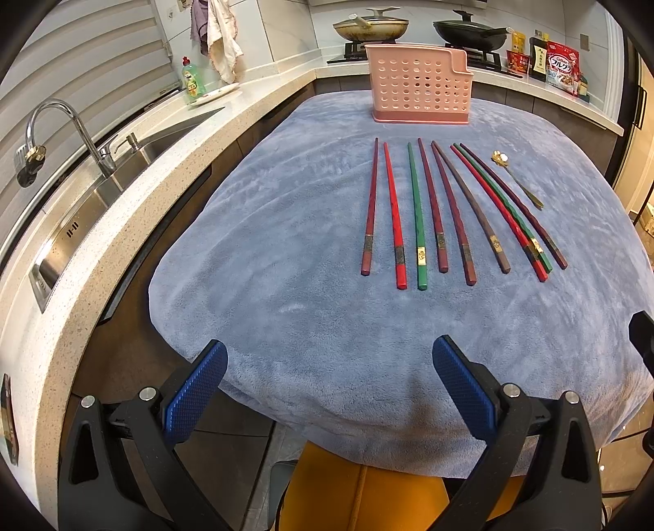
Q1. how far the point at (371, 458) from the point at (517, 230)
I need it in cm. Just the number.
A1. 25.4

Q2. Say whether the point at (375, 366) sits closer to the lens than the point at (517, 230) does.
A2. Yes

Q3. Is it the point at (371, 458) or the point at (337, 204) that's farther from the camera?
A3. point at (337, 204)

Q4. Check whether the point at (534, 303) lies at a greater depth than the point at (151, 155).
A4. No

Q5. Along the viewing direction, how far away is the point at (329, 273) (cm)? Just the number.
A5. 21.0

